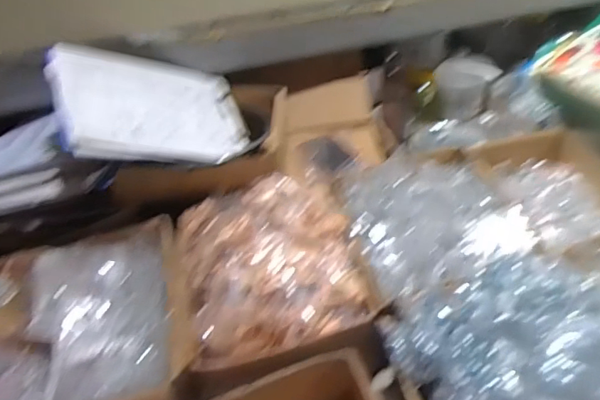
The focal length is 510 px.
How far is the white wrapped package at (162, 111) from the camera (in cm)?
85.0
